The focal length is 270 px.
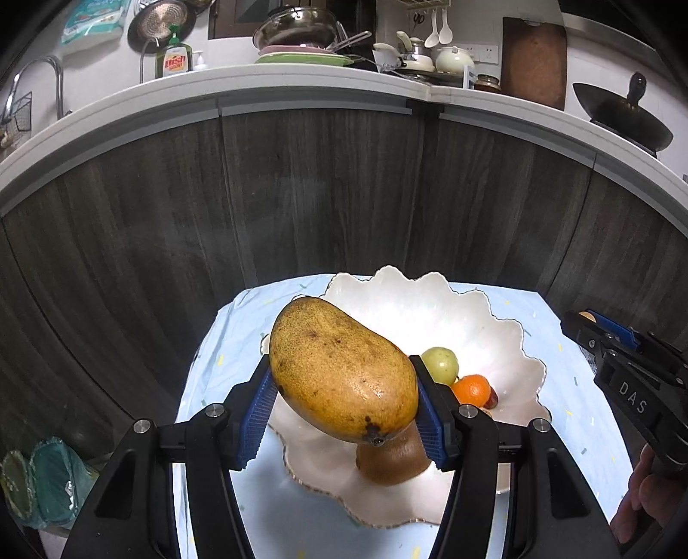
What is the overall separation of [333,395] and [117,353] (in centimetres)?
49.7

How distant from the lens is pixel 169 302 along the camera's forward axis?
38.5 cm

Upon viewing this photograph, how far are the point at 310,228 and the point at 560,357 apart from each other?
19.11 inches

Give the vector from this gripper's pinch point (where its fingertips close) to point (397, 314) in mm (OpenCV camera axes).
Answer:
(72, -6, 193)

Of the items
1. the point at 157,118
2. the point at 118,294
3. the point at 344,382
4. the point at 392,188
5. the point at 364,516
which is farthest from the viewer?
the point at 392,188

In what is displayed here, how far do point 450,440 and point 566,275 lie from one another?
1.618ft

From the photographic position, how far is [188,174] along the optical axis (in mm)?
303

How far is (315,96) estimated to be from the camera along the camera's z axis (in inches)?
13.47

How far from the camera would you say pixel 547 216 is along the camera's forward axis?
0.357 m

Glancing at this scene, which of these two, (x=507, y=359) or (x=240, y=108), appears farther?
(x=240, y=108)

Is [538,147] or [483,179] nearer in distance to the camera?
[538,147]

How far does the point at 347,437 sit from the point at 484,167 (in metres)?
0.539

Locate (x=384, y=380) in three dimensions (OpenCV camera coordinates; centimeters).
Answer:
(1.5, 3.1, 8.8)

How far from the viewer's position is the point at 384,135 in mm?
460

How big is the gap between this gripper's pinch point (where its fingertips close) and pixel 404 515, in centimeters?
13.2

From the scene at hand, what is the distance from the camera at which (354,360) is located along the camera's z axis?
0.093 m

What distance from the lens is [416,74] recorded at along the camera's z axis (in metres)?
0.755

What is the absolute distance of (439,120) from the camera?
0.461 meters

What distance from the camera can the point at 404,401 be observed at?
0.281 ft

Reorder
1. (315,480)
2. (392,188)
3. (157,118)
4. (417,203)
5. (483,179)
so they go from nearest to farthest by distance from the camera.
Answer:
(315,480) < (157,118) < (483,179) < (392,188) < (417,203)

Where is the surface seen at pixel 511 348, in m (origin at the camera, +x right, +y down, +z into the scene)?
(0.195, 0.064, 0.251)

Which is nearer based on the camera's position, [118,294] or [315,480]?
[315,480]

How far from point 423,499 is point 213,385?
239 millimetres

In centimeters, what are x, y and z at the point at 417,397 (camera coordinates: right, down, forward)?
(2.9, 3.9, 9.0)

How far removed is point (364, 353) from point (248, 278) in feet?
1.354

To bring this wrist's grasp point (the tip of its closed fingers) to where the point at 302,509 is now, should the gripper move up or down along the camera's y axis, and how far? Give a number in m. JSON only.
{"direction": "down", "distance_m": 0.152}

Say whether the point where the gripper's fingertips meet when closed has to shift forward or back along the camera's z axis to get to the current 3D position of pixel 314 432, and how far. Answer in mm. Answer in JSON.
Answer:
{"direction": "forward", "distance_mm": 85}
